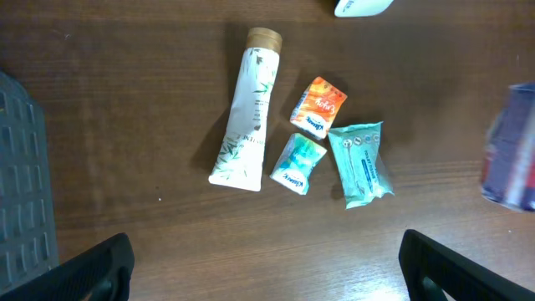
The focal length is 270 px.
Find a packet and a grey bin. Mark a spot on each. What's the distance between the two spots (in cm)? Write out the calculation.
Packet: at (303, 153), depth ≈ 36.6 cm
Grey bin: at (28, 243), depth ≈ 26.3 cm
Gap across the image ≈ 29.6 cm
Depth gap = 36.6 - 26.3 = 10.3 cm
Distance = sqrt(gap across the image^2 + depth gap^2) = sqrt(29.6^2 + 10.3^2) = 31.3 cm
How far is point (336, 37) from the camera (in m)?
0.425
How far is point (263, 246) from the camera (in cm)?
38.4
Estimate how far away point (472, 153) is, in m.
0.470
